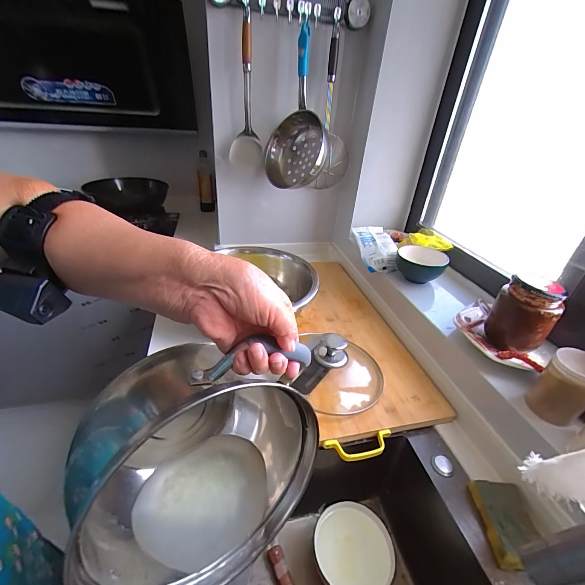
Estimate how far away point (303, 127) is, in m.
0.734
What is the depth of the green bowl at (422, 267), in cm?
79.6
